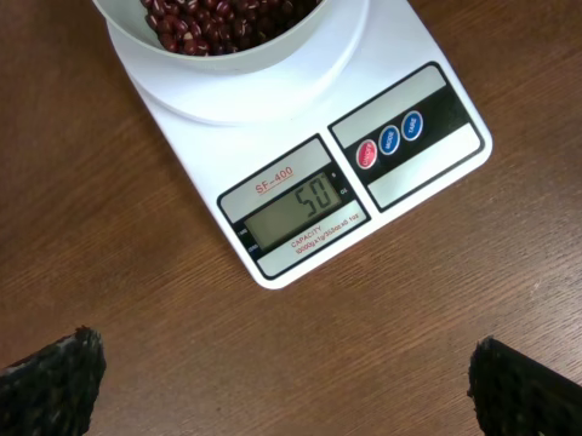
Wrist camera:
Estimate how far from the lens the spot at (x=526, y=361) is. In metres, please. 0.077
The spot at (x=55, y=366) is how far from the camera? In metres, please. 0.077
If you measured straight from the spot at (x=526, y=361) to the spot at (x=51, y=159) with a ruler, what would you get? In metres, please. 0.274
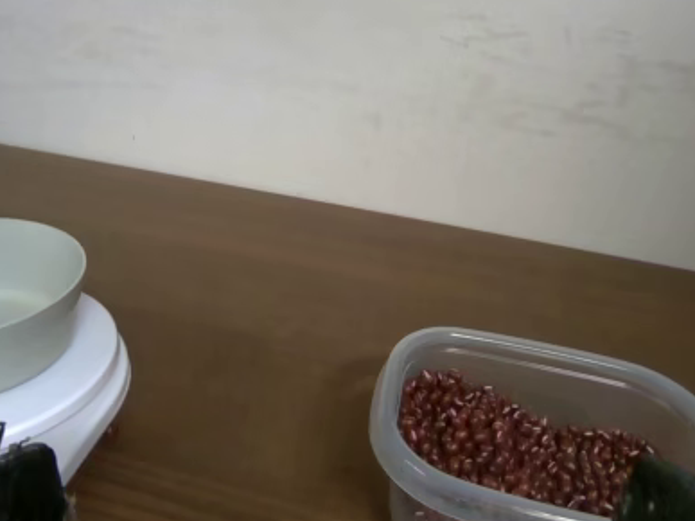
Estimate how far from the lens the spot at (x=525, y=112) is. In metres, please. 0.562
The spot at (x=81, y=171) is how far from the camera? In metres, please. 0.637
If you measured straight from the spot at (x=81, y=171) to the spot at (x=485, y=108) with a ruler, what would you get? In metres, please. 0.434
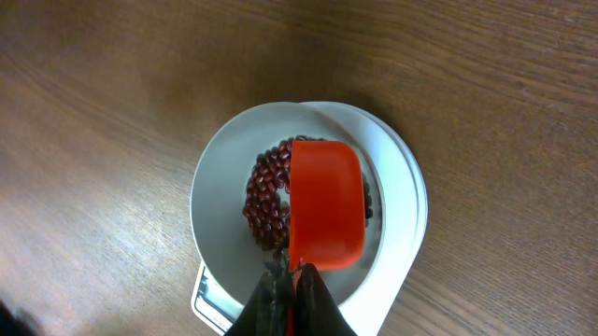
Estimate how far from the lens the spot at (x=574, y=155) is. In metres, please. 0.183
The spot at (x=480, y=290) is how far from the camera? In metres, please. 0.200
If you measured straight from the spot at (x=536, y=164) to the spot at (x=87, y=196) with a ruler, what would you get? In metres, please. 0.448
